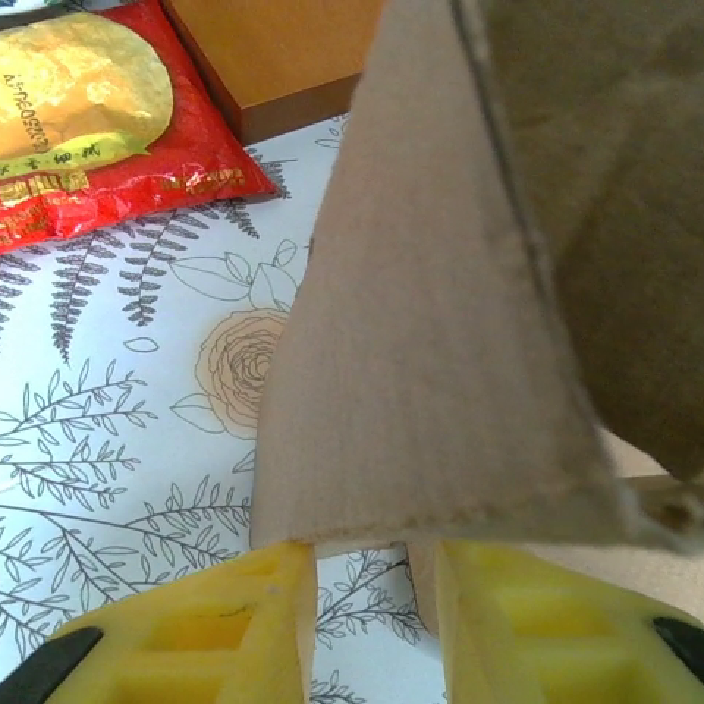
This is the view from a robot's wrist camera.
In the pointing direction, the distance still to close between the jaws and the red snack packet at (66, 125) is four inches.
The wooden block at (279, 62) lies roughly seven inches from the fingertips.
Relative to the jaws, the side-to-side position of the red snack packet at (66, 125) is four inches to the left.
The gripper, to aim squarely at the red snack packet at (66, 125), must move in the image up.
